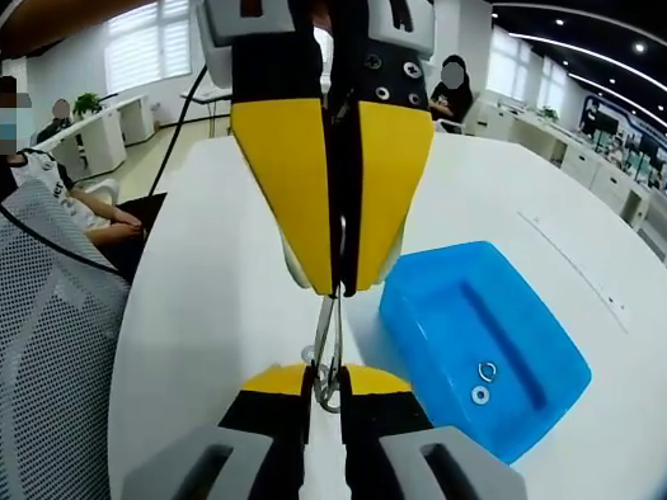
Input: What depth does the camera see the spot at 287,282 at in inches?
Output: approx. 9.7 in
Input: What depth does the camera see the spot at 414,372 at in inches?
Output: approx. 6.7 in
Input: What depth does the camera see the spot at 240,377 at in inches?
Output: approx. 6.7 in
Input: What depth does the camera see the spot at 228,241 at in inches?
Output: approx. 11.2 in
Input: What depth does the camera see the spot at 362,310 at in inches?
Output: approx. 9.0 in
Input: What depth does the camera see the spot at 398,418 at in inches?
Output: approx. 2.6 in
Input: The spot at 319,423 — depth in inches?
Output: approx. 5.9 in
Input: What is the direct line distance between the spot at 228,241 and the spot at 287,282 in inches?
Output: approx. 3.7 in
